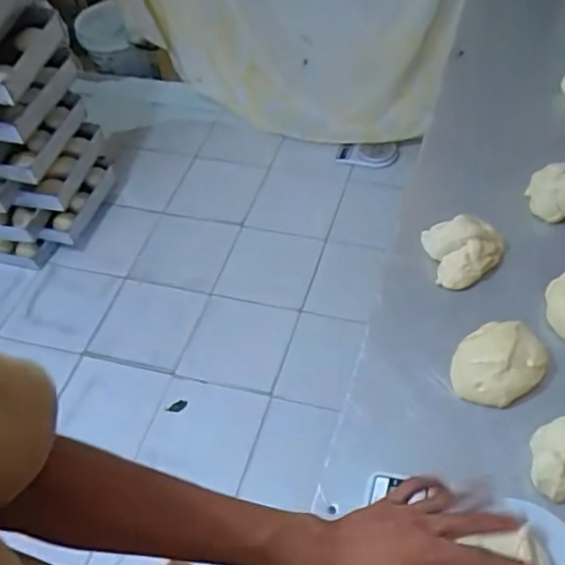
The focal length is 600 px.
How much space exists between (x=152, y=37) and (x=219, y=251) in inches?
37.28

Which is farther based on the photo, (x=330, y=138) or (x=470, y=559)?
(x=330, y=138)

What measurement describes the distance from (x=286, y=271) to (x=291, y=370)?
1.383ft

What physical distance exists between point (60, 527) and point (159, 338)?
147.4cm

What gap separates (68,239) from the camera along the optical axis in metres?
2.125

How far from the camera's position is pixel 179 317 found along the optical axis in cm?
194.4

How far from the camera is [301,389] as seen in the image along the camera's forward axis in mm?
1748

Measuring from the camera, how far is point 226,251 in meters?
2.120

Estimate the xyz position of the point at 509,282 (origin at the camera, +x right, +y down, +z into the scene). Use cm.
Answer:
(28.6, 0.0, 73.5)

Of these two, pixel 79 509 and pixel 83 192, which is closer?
pixel 79 509

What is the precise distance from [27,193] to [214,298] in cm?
64.1

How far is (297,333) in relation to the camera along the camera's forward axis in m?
1.903

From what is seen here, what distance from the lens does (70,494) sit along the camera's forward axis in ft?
1.399

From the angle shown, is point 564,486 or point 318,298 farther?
point 318,298

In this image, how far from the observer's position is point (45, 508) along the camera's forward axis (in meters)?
0.422

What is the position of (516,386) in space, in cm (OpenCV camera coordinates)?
(25.5, 11.3, 63.1)

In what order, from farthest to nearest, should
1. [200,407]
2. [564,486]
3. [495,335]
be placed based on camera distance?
1. [200,407]
2. [495,335]
3. [564,486]

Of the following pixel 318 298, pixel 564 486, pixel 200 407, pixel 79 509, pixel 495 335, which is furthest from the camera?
pixel 318 298

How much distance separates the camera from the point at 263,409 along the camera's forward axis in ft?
5.584

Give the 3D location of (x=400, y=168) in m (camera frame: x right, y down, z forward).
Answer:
(0.448, -0.427, 2.270)

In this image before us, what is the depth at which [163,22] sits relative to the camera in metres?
2.302

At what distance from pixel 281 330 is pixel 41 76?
101.4 cm

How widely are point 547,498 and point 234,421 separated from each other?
119.3cm
